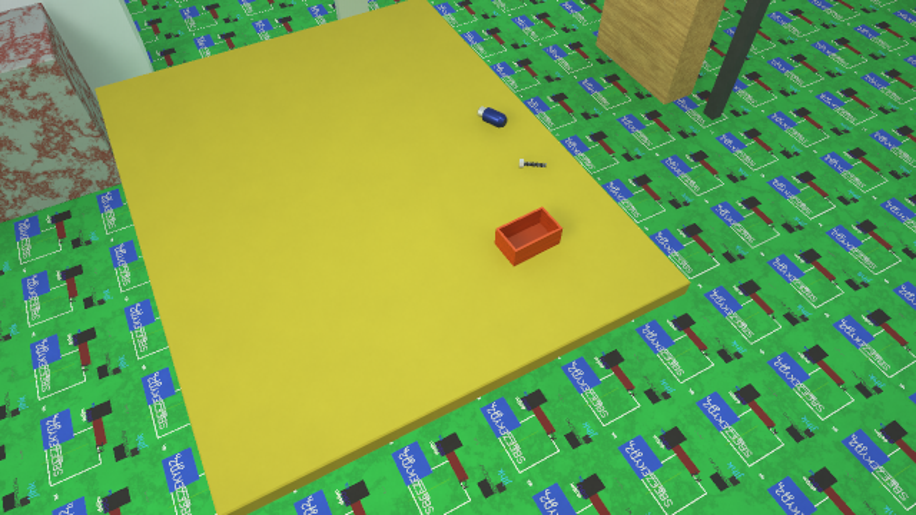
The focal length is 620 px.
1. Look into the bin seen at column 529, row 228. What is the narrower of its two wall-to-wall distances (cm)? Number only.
4.0
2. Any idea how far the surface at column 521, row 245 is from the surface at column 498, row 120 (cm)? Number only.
24.4
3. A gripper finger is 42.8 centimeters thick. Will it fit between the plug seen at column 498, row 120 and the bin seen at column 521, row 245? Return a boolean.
false
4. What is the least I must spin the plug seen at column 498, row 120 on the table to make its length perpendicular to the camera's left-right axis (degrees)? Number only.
55
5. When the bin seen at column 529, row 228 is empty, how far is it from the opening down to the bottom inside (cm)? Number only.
3.0
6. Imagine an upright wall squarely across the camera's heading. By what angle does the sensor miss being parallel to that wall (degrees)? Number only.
52
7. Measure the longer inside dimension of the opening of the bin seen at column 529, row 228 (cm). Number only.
7.1
